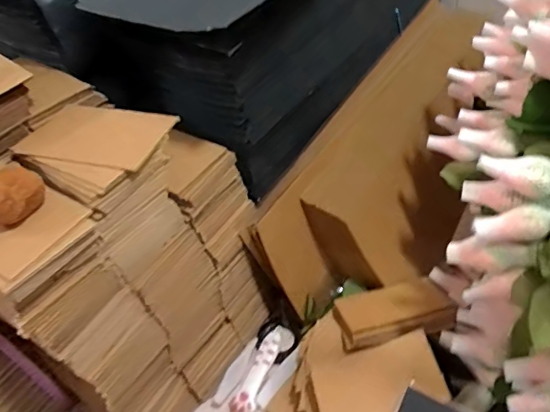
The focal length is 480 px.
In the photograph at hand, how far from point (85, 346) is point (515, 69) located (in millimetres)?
518

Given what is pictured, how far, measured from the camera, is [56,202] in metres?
0.483

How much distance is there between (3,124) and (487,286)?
1.678 feet

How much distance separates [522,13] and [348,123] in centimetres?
29.0

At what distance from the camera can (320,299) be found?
2.403 feet

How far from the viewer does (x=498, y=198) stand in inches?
17.10

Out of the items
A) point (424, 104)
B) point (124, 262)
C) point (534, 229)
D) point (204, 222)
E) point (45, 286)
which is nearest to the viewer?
point (534, 229)

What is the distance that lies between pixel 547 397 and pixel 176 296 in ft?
1.312

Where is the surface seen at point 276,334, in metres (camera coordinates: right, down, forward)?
(0.009, 0.179, 0.725)

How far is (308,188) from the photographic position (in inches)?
25.32

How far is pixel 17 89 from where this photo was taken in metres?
0.536

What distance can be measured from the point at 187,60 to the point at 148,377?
353mm

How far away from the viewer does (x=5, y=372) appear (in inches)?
24.96

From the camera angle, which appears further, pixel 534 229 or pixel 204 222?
pixel 204 222

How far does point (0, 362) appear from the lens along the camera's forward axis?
2.037 ft

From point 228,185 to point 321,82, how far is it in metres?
0.199

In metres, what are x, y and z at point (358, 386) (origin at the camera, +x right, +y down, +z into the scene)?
(0.098, 0.201, 0.568)

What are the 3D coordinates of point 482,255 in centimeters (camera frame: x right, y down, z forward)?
(19.6, 4.7, 43.8)

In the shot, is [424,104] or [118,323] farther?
[424,104]

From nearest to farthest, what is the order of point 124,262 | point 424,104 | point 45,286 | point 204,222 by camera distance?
point 45,286 → point 124,262 → point 204,222 → point 424,104

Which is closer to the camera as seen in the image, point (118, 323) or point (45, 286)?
point (45, 286)

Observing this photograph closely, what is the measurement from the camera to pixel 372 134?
27.47 inches

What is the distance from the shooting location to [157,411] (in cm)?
64.0
